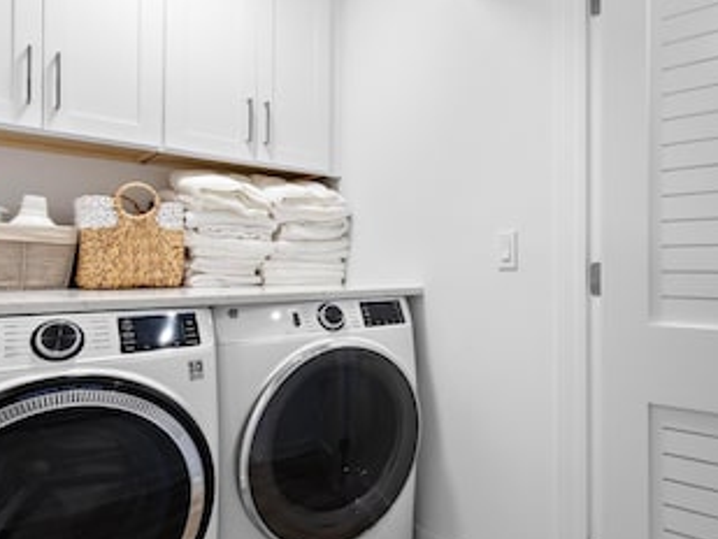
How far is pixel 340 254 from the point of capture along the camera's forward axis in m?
2.22

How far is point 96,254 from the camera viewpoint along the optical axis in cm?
176

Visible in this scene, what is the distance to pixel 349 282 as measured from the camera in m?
2.25

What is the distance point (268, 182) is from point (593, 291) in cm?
130

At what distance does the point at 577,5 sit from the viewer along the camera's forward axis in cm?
135

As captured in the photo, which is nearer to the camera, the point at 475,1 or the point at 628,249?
the point at 628,249

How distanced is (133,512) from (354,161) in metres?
1.42

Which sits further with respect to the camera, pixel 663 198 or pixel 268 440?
pixel 268 440

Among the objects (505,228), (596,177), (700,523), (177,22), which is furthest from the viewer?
(177,22)

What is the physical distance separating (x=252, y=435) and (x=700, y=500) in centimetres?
106

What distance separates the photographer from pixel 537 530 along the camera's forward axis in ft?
4.97

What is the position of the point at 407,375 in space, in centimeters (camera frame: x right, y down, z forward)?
(17, 34, 179)

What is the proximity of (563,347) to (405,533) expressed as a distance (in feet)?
2.85

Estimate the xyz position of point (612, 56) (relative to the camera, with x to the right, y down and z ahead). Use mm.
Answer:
(590, -490, 1226)

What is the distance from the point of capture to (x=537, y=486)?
152 centimetres

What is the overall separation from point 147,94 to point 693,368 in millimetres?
1757

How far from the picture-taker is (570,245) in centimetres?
138

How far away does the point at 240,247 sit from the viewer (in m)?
1.97

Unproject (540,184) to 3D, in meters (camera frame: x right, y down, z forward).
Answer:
(0.51, -0.23, 1.49)

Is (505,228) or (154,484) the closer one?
(154,484)

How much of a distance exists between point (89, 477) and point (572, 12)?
5.10 feet

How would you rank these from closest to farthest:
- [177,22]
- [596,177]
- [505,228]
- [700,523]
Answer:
1. [700,523]
2. [596,177]
3. [505,228]
4. [177,22]

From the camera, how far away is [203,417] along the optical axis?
1.38 metres
